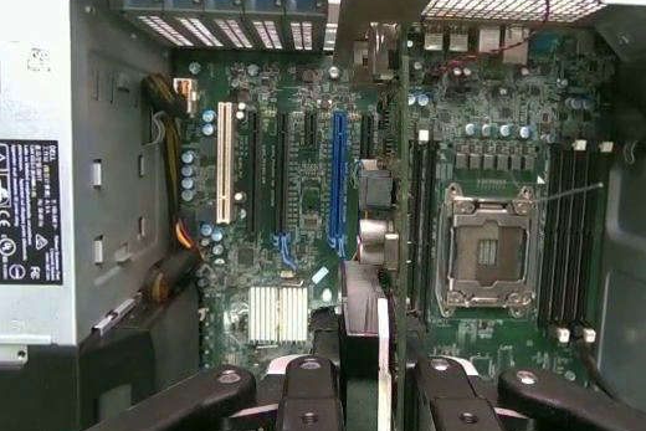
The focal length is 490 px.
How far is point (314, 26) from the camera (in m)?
0.271
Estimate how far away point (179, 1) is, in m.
0.242
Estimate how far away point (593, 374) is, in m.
0.373
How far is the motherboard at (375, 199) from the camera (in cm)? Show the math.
Physical size: about 31.6 cm
Edges: (181, 194), (602, 206)
Size in pixels = sqrt((602 - 181)^2 + (206 - 194)^2) = 421 px
Distance = focal length * physical size / size in pixels = 490 * 31.6 / 421 = 36.8 cm
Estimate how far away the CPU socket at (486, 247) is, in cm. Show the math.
Physical size: about 8.4 cm
Edges: (484, 307), (488, 198)
Size in pixels = sqrt((488 - 484)^2 + (307 - 198)^2) = 109 px
Distance = focal length * physical size / size in pixels = 490 * 8.4 / 109 = 37.8 cm
